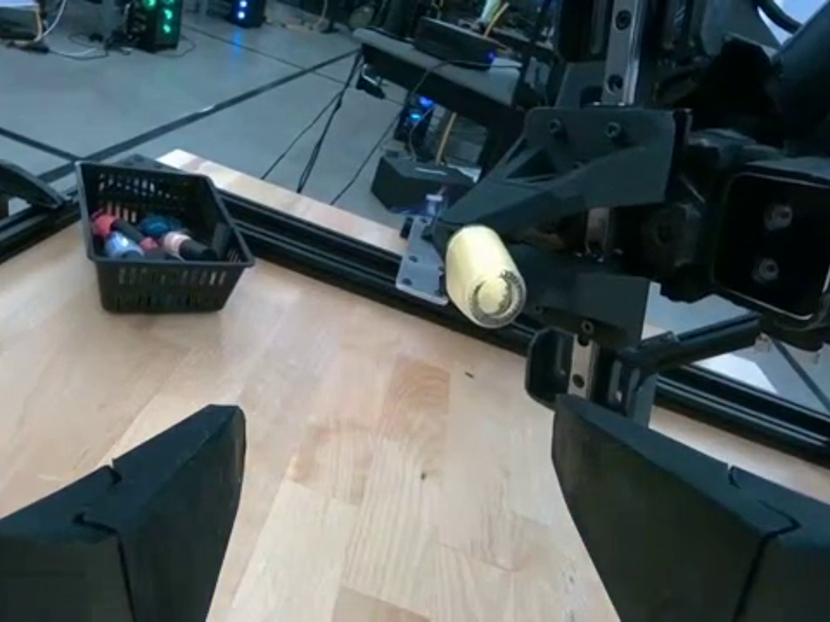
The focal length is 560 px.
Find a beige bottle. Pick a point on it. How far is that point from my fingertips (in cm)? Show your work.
Where the fingertips would meet: pixel (397, 414), depth ≈ 11.0 cm
Beige bottle: pixel (485, 277), depth ≈ 15.7 cm
Ahead = object depth − fingertip depth = 15.7 − 11.0 = 4.7 cm
Right of the fingertips ≈ 2.9 cm
Down from the fingertips ≈ -3.0 cm
Total distance = √(ahead² + right² + down²) = √(4.7² + 2.9² + (-3.0)²) = 6.3 cm
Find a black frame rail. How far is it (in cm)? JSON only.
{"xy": [306, 253], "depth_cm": 52.1}
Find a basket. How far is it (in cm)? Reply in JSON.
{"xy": [163, 260], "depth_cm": 41.4}
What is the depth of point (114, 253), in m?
0.401
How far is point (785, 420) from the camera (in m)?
0.523
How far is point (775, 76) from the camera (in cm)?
21.5
